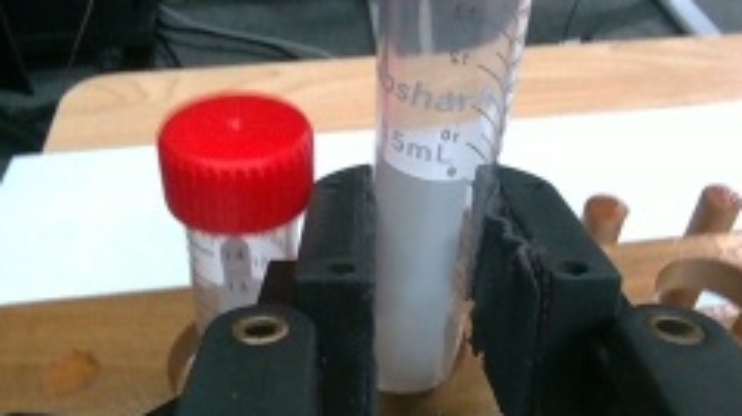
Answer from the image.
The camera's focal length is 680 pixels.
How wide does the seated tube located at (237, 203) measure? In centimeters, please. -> 1.7
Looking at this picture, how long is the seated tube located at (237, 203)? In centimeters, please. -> 2.3
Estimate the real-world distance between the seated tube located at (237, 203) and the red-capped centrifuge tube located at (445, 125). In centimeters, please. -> 2.6
